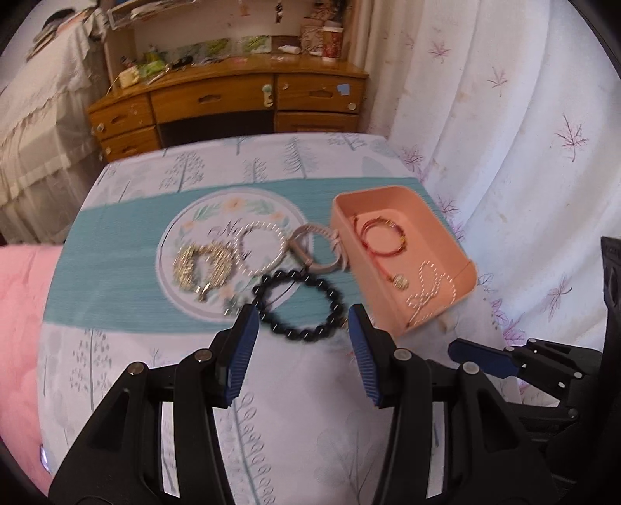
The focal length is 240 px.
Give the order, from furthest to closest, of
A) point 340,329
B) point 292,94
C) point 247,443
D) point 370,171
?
point 292,94
point 370,171
point 340,329
point 247,443

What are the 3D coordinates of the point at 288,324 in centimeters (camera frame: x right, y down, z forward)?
(-1.7, 8.1, 23.1)

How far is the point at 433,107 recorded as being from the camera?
0.453 m

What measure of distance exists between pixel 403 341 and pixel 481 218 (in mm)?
311

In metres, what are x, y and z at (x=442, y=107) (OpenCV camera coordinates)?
(0.322, -0.321, 0.422)

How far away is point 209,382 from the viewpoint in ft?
0.219

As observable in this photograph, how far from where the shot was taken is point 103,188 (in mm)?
349

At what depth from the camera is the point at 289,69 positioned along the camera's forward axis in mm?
678

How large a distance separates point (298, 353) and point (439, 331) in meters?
0.163

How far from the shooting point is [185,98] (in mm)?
691

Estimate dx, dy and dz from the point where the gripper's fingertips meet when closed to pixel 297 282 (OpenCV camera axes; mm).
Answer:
(-8, 7, 131)

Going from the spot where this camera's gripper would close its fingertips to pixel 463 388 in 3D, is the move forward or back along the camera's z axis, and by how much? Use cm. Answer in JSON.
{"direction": "back", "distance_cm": 7.6}

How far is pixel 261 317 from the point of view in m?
0.227

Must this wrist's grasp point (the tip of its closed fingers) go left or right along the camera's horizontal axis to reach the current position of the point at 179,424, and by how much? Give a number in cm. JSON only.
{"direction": "left", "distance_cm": 3.3}

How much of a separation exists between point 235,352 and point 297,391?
14.8cm

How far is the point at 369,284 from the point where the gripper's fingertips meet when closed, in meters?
0.123

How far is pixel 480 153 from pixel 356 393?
46.8 cm

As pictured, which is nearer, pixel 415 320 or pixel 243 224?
pixel 415 320

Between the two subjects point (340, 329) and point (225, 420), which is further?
point (340, 329)

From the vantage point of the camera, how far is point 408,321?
0.235 m

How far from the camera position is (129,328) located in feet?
0.678

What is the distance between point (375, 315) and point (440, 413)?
138 mm

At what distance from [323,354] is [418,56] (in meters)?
0.691

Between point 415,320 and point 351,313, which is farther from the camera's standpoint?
point 415,320

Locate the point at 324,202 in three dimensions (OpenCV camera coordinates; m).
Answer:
(0.028, -0.060, 0.342)

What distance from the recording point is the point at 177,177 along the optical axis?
14.38 inches

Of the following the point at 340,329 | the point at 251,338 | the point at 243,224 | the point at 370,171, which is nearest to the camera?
the point at 251,338
